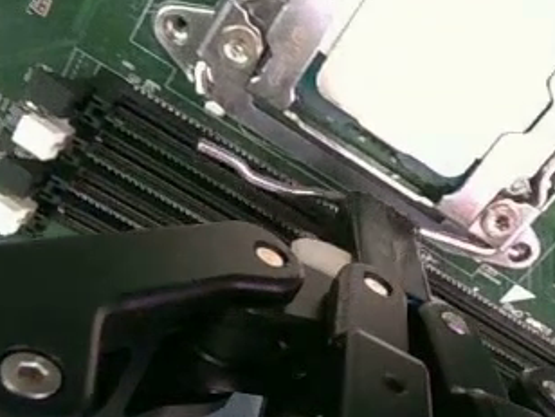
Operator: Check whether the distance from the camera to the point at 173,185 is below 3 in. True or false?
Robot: false
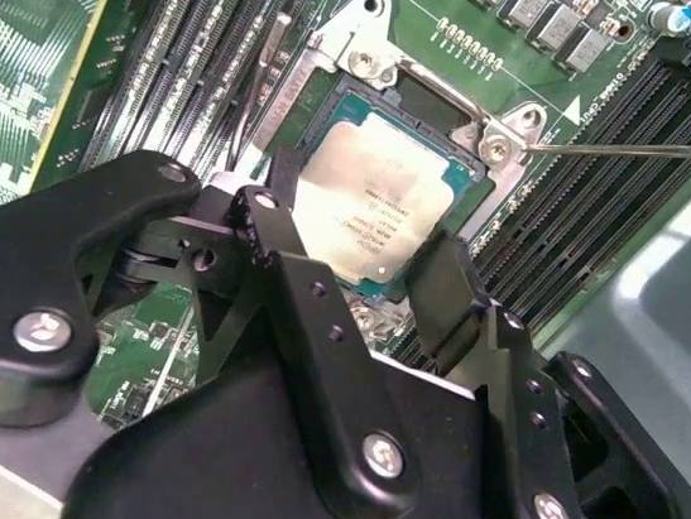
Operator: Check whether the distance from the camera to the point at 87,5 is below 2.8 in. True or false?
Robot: false
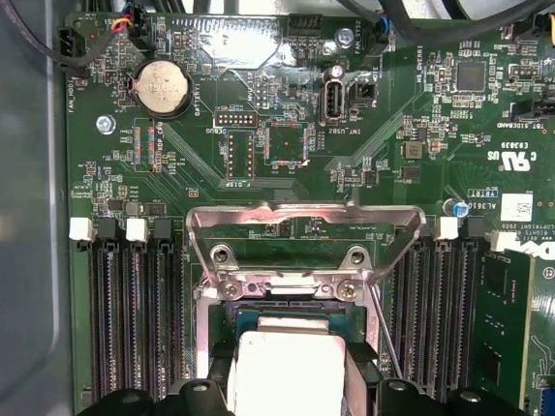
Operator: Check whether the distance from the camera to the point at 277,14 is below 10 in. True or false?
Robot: true
